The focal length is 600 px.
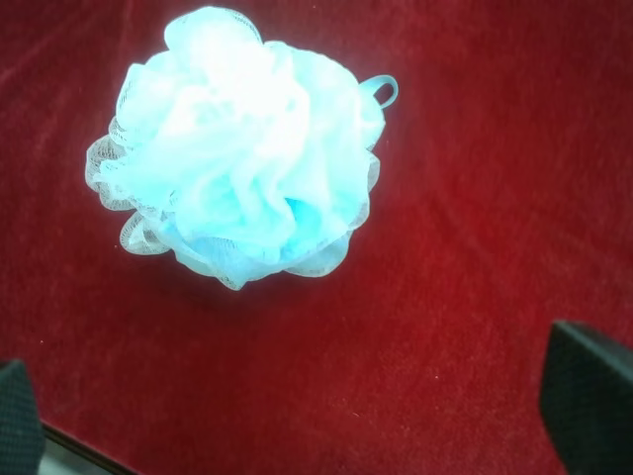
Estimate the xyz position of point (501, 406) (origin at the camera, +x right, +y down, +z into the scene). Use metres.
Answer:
(0.093, 0.081, 0.317)

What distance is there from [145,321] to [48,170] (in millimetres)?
124

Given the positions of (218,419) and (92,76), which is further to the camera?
(92,76)

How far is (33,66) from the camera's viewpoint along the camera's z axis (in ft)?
1.383

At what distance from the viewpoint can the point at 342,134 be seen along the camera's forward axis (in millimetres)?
287

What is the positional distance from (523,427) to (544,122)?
0.181 meters

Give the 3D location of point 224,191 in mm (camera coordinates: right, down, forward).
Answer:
(-44, -26, 273)

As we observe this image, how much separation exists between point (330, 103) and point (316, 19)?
15.8 cm

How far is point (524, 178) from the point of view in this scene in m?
0.360

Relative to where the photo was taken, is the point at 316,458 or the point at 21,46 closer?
the point at 316,458

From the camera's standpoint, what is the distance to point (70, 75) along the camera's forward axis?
41.6 centimetres

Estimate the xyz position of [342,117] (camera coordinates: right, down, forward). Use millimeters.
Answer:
(9, -62, 285)

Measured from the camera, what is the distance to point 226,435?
324 mm

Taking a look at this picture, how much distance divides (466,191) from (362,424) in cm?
14.7

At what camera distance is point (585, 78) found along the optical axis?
1.246ft

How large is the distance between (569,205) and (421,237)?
8.6 cm

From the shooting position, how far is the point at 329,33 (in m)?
0.409

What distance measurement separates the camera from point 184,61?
0.935 feet

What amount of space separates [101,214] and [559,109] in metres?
0.288

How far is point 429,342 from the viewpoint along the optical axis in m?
0.332
